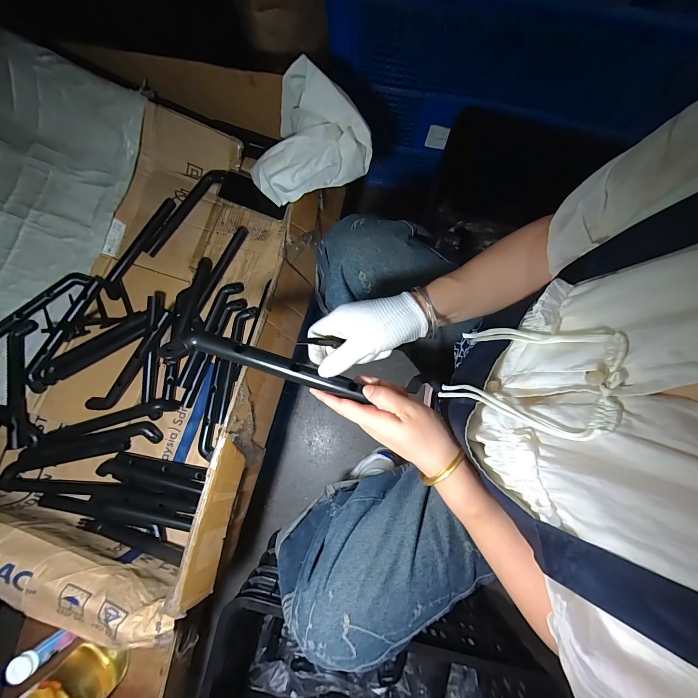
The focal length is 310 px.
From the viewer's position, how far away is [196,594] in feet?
1.490

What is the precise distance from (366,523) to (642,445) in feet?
1.205

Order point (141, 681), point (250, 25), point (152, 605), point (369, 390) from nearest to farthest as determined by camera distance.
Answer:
point (369, 390), point (152, 605), point (141, 681), point (250, 25)

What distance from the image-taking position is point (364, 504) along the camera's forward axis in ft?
1.551

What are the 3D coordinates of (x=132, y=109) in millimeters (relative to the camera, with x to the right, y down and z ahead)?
(-432, -479, 624)

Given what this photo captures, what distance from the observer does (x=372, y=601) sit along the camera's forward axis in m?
0.370

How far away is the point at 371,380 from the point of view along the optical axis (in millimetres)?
342

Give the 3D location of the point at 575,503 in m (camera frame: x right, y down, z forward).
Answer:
(0.142, 0.097, 0.196)

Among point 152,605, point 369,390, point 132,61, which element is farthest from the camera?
point 132,61

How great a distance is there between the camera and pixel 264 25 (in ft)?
2.480

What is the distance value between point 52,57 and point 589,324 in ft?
3.134

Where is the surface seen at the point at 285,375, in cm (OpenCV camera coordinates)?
(-6.9, 2.9, 33.9)

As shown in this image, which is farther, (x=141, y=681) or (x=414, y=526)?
(x=141, y=681)

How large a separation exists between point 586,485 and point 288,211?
0.569 metres

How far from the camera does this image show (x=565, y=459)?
20.0 centimetres

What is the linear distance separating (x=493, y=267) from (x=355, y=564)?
0.399m

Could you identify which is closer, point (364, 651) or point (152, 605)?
point (364, 651)

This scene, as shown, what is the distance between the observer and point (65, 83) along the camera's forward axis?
0.593 metres

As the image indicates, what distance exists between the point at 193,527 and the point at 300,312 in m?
0.413

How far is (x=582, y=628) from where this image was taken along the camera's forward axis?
0.627 ft

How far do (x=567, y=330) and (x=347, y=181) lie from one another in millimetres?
487

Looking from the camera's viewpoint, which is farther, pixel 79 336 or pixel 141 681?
pixel 79 336

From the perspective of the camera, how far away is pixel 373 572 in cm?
38.9
